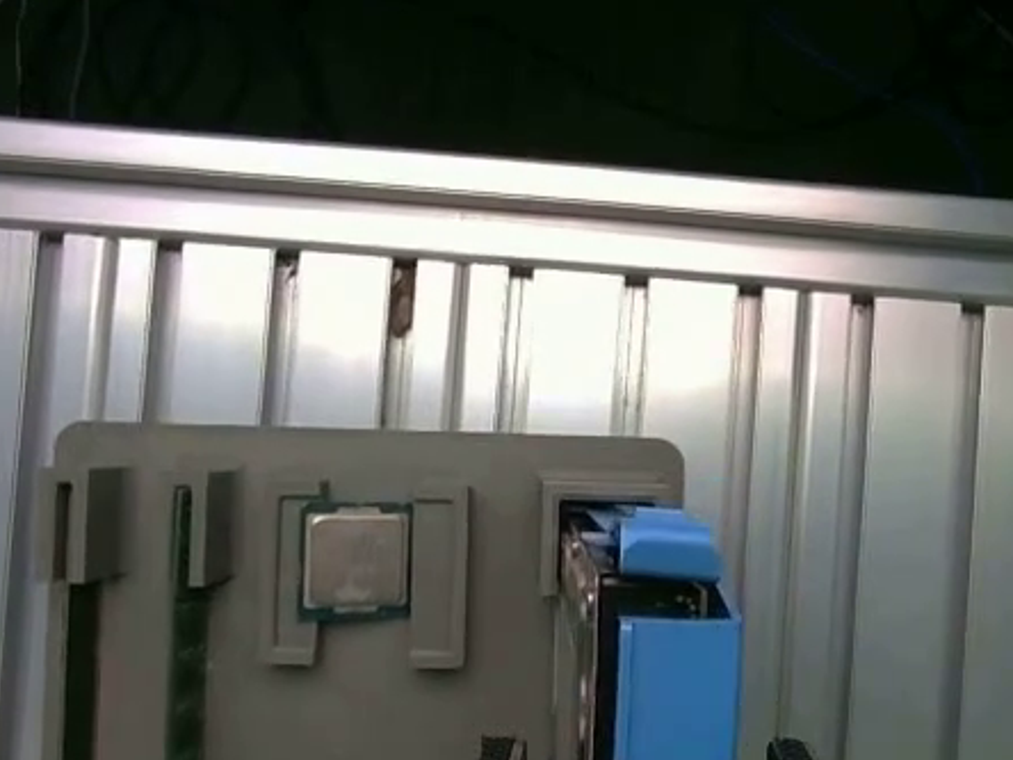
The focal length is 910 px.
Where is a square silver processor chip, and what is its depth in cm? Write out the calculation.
Location: (354, 573)
Edges: (304, 562), (407, 562)
Span in the image = 407 - 304 = 103 px
True span ≈ 3.2 cm
Distance from the camera = focal length × true span / span in the image = 910 × 3.2 / 103 = 28.3 cm
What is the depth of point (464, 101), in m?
1.139
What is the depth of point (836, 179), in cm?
116.2
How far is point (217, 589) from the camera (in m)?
0.295
